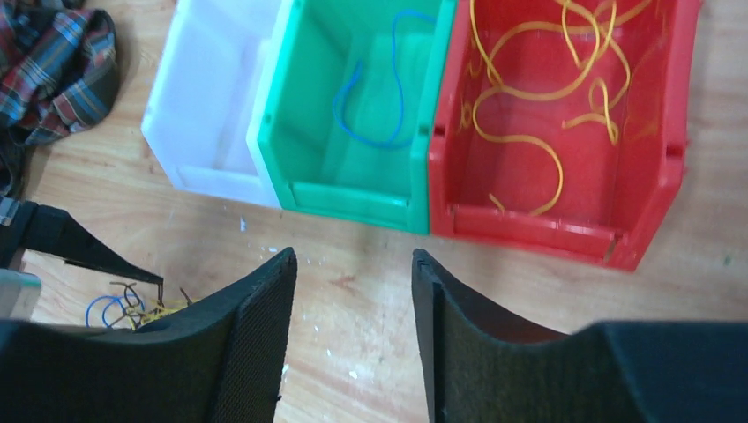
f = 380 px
**Question:** Is the pixel column number of the white plastic bin at column 221, row 48 higher than that of the image's centre column?
A) no B) yes
**Answer:** A

**Question:** Which half of the frame is the worse place to drop a tool that must not touch the red bin at column 617, row 167, right or left?
A) left B) right
**Answer:** B

